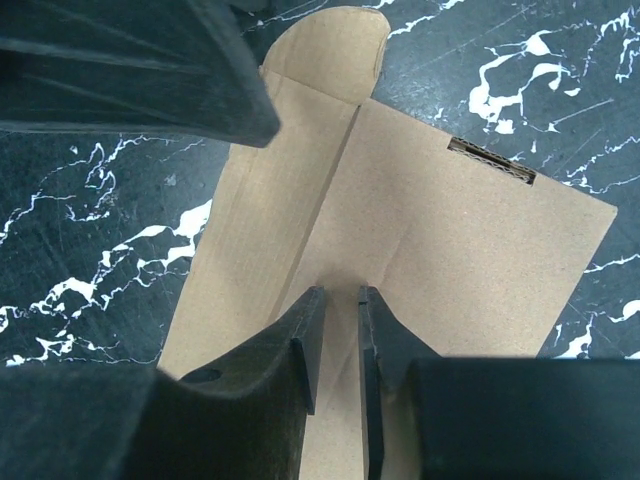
Question: Can you tell if the point at [115, 136] is more than 100 millimetres away from the camera?
1) Yes 2) No
Answer: 1

Question: Give the depth of the point at [365, 207] relative to the camera.
1) 143 millimetres 2) 81 millimetres 3) 46 millimetres 4) 251 millimetres
Answer: 1

Question: Looking at this photo, what's the depth of the point at [421, 93]?
1) 180 millimetres 2) 52 millimetres 3) 335 millimetres 4) 97 millimetres
Answer: 1

Question: In this image, which is closer: the point at [394, 349] or the point at [322, 62]?
1) the point at [322, 62] 2) the point at [394, 349]
Answer: 2

Question: Need to know the nearer one: the point at [145, 83] or the point at [279, 249].
1) the point at [145, 83] 2) the point at [279, 249]
Answer: 1

Question: how far apart the point at [421, 93] and the point at [322, 62]
1) 71 millimetres 2) 43 millimetres
Answer: 2

Question: In three-dimensional space, how far apart are the point at [365, 207] and the point at [145, 83]?
1) 259 millimetres 2) 72 millimetres 3) 493 millimetres 4) 137 millimetres
Answer: 2

Question: How far is it from the point at [279, 249] over to the point at [115, 136]?
1) 10 millimetres 2) 88 millimetres 3) 21 millimetres 4) 43 millimetres
Answer: 2

